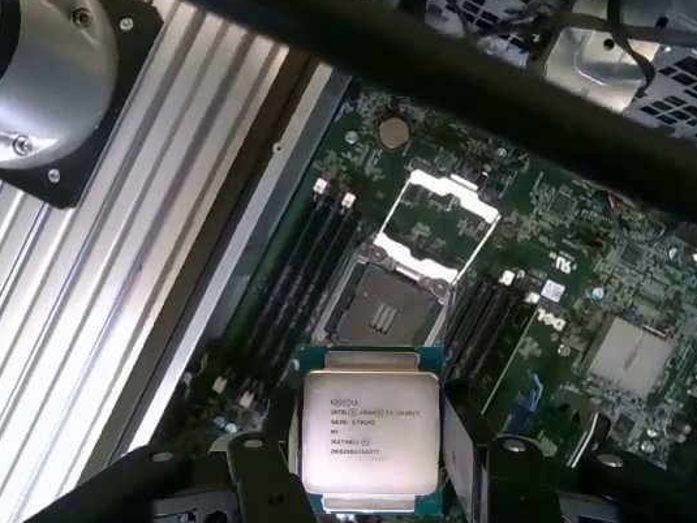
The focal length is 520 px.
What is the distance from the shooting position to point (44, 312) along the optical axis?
37.2 centimetres

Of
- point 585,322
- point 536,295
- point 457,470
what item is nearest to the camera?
point 457,470

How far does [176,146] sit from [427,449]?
0.291 m

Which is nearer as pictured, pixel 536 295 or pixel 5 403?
pixel 536 295

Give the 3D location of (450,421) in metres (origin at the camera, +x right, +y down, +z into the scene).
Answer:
(0.029, 0.046, 0.148)

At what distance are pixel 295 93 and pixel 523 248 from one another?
218 mm

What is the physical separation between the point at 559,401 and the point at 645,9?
0.804 feet

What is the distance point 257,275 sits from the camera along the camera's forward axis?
1.151 ft

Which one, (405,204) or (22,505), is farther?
(22,505)

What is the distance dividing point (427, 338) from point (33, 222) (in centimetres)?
29.7

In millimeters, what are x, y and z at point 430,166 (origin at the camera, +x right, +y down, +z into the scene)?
(55, -65, 350)

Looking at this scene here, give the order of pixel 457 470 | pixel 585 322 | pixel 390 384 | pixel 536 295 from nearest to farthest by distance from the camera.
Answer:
pixel 457 470 → pixel 390 384 → pixel 536 295 → pixel 585 322

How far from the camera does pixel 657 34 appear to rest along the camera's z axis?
0.818ft

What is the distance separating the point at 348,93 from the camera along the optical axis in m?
0.347

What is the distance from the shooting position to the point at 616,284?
14.10 inches

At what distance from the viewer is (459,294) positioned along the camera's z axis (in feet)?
1.160

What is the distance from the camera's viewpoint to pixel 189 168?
36.7cm

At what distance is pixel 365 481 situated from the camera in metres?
0.159

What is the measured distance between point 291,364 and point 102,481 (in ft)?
0.867

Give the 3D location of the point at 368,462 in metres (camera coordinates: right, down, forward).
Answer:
(0.006, 0.062, 0.160)

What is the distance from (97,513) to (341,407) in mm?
85

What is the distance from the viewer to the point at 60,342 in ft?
1.227

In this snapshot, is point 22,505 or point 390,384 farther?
point 22,505
